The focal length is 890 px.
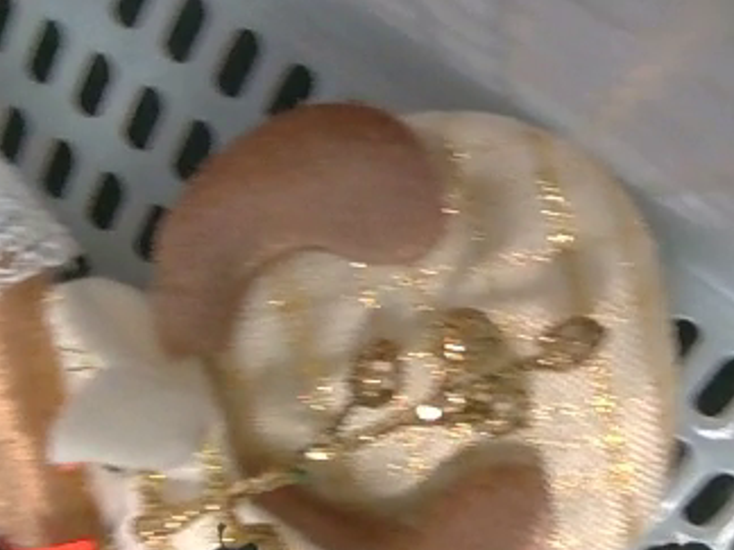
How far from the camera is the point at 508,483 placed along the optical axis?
0.109 meters

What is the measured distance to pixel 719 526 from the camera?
4.51 inches

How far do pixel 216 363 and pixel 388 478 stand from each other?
1.07 inches

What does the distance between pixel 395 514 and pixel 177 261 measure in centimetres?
4.3

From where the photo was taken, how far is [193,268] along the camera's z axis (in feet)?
0.364

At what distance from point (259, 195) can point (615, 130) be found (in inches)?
1.71

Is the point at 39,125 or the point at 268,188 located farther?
the point at 39,125

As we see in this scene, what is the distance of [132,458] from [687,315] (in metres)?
0.067

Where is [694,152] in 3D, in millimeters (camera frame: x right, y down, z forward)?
(40, -15, 105)

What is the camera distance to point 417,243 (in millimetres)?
99

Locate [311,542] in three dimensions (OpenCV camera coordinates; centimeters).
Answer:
(-0.7, 3.4, 11.2)

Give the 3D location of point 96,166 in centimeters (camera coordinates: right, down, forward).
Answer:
(-3.8, -1.5, 12.9)

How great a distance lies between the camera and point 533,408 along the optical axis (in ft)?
0.350

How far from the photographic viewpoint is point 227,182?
0.345 ft

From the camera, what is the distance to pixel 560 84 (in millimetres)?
107

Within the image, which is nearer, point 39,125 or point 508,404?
point 508,404

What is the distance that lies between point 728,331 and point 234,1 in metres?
0.075

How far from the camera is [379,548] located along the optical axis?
11.4cm

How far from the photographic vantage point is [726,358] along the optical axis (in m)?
0.109

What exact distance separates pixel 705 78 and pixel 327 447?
6.6 centimetres
